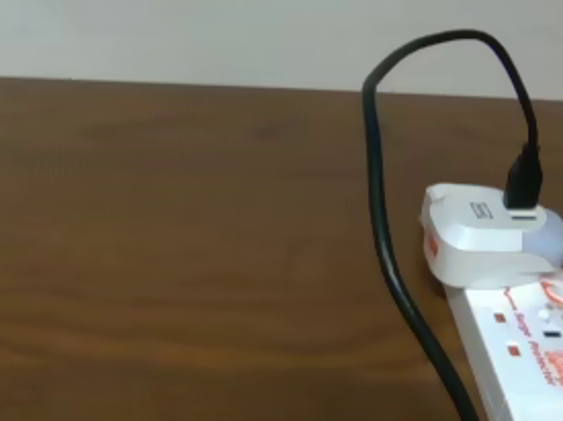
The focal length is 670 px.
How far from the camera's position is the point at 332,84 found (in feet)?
2.053

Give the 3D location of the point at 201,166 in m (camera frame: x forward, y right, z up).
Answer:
(0.500, -0.060, 0.033)

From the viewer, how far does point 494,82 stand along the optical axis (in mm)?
625

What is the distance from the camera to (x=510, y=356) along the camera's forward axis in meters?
0.312

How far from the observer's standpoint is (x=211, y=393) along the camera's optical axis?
320 mm

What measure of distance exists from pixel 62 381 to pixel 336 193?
0.228 meters

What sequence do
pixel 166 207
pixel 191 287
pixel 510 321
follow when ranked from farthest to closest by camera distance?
1. pixel 166 207
2. pixel 191 287
3. pixel 510 321

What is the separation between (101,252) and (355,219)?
16.5 cm

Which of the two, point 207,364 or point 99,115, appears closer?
point 207,364

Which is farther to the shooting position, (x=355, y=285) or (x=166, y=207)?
(x=166, y=207)

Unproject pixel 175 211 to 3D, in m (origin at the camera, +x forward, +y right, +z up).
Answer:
(0.450, -0.072, 0.000)

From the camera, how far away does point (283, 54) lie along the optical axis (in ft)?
1.998

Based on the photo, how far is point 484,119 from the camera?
57.9 cm

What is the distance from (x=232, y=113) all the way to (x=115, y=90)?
0.392 feet

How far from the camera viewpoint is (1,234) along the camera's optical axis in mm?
423

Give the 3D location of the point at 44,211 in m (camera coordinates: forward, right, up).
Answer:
(0.447, -0.160, 0.000)

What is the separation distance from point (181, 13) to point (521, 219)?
0.372 metres

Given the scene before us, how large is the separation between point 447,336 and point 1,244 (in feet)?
0.897

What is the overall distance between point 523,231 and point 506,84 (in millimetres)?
331

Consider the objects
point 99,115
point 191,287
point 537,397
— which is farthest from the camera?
point 99,115

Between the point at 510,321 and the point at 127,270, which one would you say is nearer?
the point at 510,321

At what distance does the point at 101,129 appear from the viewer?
1.801 feet

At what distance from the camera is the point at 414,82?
62.5cm
